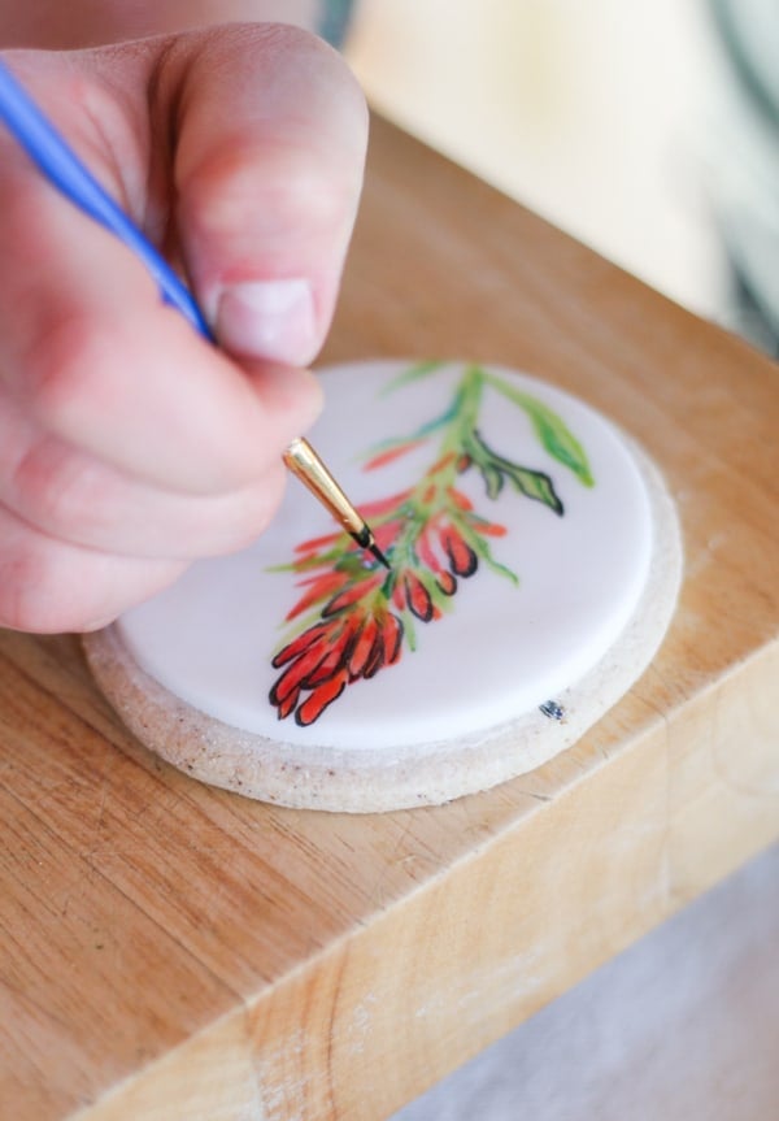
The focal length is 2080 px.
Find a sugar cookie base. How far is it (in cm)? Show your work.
Pixel: (396, 764)
Edge pixels: (157, 754), (651, 660)
Span in pixels = √((651 - 157)² + (754 - 660)²) = 503 px
True span ≈ 5.9 cm
Depth = focal length × true span / span in pixels = 2080 × 5.9 / 503 = 24.4 cm
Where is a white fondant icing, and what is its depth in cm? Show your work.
Pixel: (484, 607)
Edge pixels: (146, 669), (648, 502)
Span in pixels = √((648 - 146)² + (669 - 502)²) = 529 px
True span ≈ 6.5 cm
Depth = focal length × true span / span in pixels = 2080 × 6.5 / 529 = 25.6 cm
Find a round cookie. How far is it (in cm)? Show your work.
Pixel: (423, 631)
Edge pixels: (143, 741), (657, 476)
Span in pixels = √((657 - 143)² + (741 - 476)²) = 578 px
True span ≈ 7.1 cm
Depth = focal length × true span / span in pixels = 2080 × 7.1 / 578 = 25.6 cm
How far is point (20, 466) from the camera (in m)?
0.218
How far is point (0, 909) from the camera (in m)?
0.236
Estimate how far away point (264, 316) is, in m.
0.218
